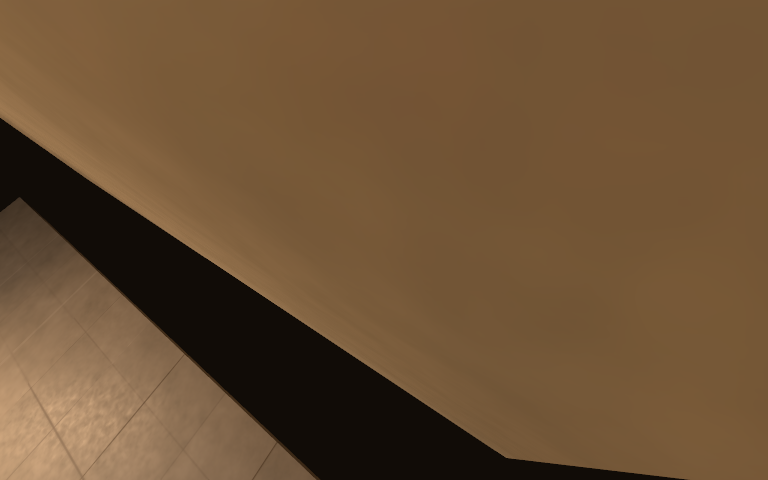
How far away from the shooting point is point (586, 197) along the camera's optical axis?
0.270ft

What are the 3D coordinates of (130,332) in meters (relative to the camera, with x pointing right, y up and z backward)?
(-2.070, -0.755, -2.697)

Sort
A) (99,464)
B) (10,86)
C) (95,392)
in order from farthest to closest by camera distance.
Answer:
1. (95,392)
2. (99,464)
3. (10,86)

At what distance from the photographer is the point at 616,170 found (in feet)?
0.24

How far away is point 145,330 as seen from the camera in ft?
8.77

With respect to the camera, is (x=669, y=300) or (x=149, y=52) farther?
(x=149, y=52)

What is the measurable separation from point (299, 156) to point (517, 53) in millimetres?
113

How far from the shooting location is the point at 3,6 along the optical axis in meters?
0.23

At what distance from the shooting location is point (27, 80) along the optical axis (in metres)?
0.43

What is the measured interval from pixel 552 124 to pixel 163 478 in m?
2.83

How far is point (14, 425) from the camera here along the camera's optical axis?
2483mm

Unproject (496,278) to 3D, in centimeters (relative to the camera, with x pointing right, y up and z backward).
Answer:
(4.9, -1.7, -14.5)

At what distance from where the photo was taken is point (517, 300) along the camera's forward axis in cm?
15.1

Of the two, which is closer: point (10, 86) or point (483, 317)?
point (483, 317)

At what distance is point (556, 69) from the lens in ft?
0.20

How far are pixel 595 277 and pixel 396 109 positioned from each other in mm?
82

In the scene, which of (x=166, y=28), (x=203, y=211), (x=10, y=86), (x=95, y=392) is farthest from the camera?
(x=95, y=392)

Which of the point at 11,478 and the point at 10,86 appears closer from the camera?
the point at 10,86

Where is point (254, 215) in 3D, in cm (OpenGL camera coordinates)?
(-12.6, 2.4, -32.1)

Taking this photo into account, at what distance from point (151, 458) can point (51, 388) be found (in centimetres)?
123.2

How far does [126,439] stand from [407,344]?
109.26 inches

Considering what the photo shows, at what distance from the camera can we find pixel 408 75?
0.08 meters

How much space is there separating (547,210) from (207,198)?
394 mm
